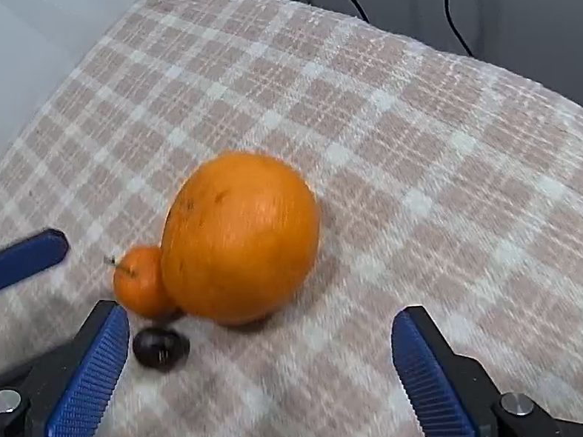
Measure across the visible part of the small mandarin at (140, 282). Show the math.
Real span ≈ 3.7 cm
Edges: (130, 248), (151, 319)
Apparent span = √((151 - 130)² + (319 - 248)²) = 74 px
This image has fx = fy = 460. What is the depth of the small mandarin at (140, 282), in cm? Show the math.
Distance from the camera = focal length × real span / apparent span = 460 × 3.7 / 74 = 23.0 cm
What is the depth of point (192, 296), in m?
0.18
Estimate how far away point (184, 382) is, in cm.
20.7
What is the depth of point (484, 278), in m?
0.17
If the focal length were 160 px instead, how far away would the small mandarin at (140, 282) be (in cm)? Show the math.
Distance from the camera = focal length × real span / apparent span = 160 × 3.7 / 74 = 8.0 cm
